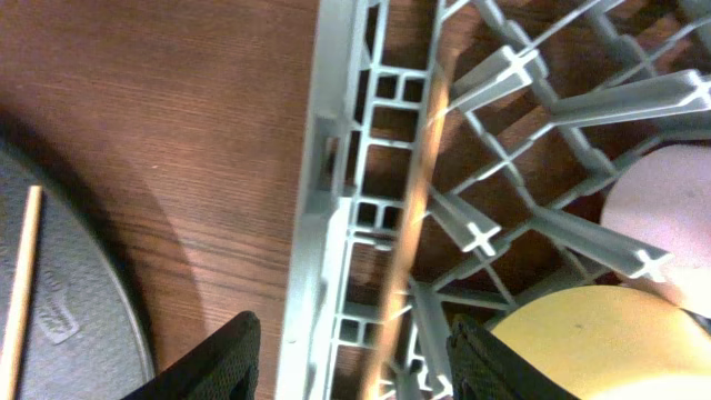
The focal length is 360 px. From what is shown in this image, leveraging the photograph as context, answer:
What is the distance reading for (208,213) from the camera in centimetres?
22.0

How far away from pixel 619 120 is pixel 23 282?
1.108ft

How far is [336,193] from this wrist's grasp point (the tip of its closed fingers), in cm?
5.0

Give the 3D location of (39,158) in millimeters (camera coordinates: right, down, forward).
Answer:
(-195, -25, 223)

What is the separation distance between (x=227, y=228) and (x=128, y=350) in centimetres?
10.6

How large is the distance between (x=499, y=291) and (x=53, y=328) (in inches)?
11.13

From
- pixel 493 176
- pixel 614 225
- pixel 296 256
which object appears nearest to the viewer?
pixel 296 256

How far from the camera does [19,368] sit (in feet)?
0.791

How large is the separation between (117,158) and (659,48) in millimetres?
302

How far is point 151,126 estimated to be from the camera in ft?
0.707

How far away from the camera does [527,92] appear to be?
0.188 metres

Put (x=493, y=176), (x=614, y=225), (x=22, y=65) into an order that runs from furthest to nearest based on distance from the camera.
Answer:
(x=22, y=65), (x=493, y=176), (x=614, y=225)

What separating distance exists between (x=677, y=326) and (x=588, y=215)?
0.069 meters

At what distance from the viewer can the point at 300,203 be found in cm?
11.1

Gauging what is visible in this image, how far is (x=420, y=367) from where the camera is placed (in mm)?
205

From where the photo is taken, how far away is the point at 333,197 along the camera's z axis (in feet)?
0.408

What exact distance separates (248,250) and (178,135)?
8.1 cm

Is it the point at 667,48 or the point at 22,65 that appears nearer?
the point at 667,48

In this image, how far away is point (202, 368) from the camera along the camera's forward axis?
0.210 feet

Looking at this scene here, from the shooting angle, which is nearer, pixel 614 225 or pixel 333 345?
pixel 614 225

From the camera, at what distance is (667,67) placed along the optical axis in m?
0.181

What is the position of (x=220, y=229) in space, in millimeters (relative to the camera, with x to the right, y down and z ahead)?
(-81, 19, 221)

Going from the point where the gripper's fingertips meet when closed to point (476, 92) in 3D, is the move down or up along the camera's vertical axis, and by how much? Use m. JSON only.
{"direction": "up", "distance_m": 0.075}

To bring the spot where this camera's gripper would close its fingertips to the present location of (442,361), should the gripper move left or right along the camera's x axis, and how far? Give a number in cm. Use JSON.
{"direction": "right", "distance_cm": 3.4}

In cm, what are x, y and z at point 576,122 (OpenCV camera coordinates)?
(10.3, -3.5, 16.4)

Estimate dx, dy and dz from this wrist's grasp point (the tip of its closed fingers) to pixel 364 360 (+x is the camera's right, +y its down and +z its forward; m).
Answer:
(0.008, 0.062, 0.121)

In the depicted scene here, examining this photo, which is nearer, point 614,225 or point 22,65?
point 614,225
